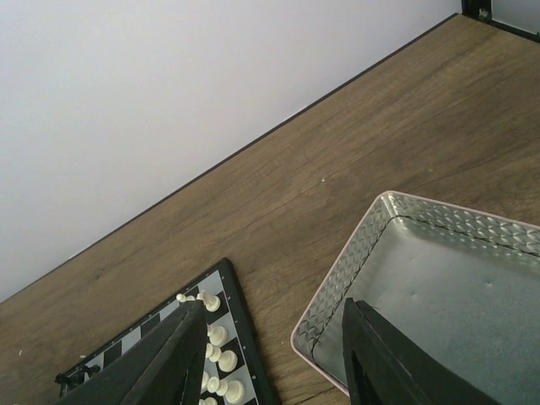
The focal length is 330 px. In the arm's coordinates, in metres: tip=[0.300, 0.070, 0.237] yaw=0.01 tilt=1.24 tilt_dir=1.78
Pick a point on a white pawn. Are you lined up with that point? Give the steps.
White pawn: pixel (213, 303)
Going straight down, the gripper lands: below the image
Error right in the image ≈ -0.192 m
Error up in the image ≈ 0.133 m
Image right, in the arm's axes = (cos(yaw), sin(yaw)) = (cos(0.01), sin(0.01)) = (1.000, 0.010)
Image up, in the arm's axes = (-sin(yaw), cos(yaw)) = (-0.010, 1.000)
Move = error right * image right + error up * image up = -0.192 * (1.000, 0.010) + 0.133 * (-0.010, 1.000) = (-0.193, 0.131) m
Goal = tip + move = (0.300, 0.070) + (-0.193, 0.131) = (0.107, 0.201) m
Distance to move = sqrt((-0.193)^2 + 0.131^2) = 0.233 m
Lined up (within 0.02 m)? 0.233 >= 0.02, so no
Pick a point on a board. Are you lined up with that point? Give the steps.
Board: pixel (218, 280)
Going straight down, the gripper lands: below the image
Error right in the image ≈ -0.194 m
Error up in the image ≈ 0.166 m
Image right, in the arm's axes = (cos(yaw), sin(yaw)) = (cos(0.01), sin(0.01)) = (1.000, 0.010)
Image up, in the arm's axes = (-sin(yaw), cos(yaw)) = (-0.010, 1.000)
Move = error right * image right + error up * image up = -0.194 * (1.000, 0.010) + 0.166 * (-0.010, 1.000) = (-0.196, 0.164) m
Goal = tip + move = (0.300, 0.070) + (-0.196, 0.164) = (0.104, 0.234) m
Distance to move = sqrt((-0.196)^2 + 0.164^2) = 0.256 m
Lined up (within 0.02 m)? 0.256 >= 0.02, so no
